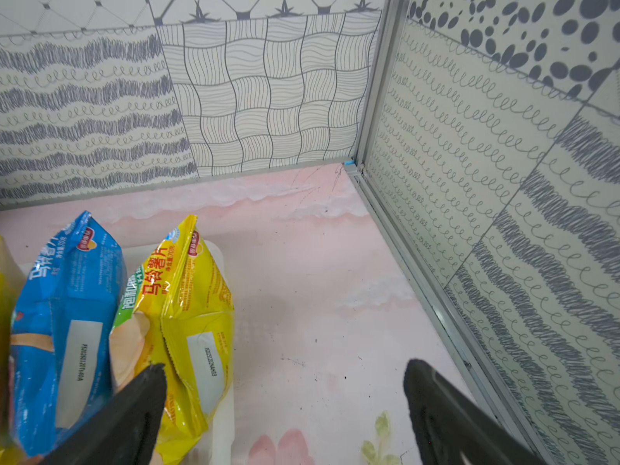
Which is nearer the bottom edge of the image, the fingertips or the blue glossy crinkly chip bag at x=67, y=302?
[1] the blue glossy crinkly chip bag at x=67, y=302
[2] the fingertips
2
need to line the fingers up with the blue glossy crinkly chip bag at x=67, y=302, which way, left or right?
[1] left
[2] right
1
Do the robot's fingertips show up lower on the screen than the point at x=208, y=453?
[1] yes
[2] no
2
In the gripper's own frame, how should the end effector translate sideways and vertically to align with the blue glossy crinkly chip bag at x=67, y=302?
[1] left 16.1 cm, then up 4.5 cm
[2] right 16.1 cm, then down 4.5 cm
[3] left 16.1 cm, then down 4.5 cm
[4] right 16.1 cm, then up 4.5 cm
3
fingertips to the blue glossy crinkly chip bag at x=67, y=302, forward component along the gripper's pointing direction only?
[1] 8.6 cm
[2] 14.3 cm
1
